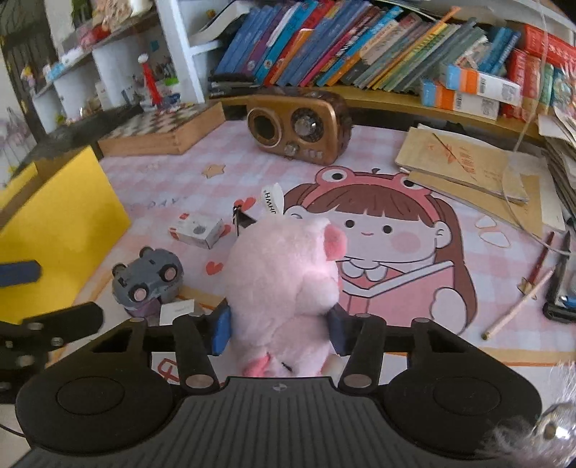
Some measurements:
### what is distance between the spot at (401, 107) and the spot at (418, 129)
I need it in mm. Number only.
58

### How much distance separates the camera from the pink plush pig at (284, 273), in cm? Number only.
12.0

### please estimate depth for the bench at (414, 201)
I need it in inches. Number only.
10.4

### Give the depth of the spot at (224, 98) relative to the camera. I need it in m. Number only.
0.512

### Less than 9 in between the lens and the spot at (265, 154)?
No

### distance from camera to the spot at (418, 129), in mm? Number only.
357

